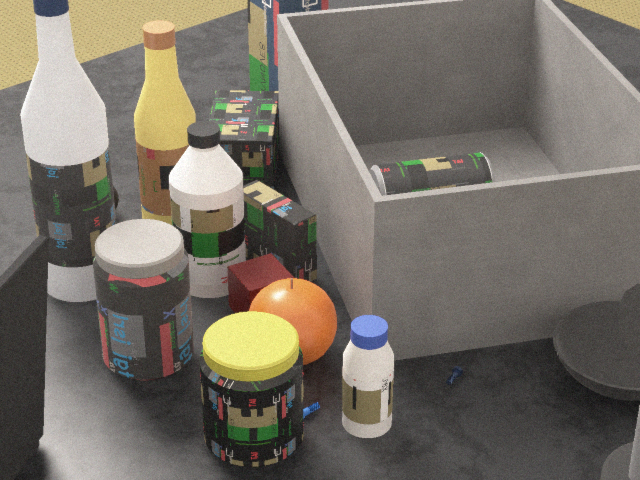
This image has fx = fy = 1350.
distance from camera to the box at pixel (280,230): 1.297 metres
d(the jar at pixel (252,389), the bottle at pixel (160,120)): 0.352 metres
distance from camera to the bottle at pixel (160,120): 1.298 metres
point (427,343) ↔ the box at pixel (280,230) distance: 0.186 metres
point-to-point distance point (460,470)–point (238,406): 0.191 metres
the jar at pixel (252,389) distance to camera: 1.052 metres
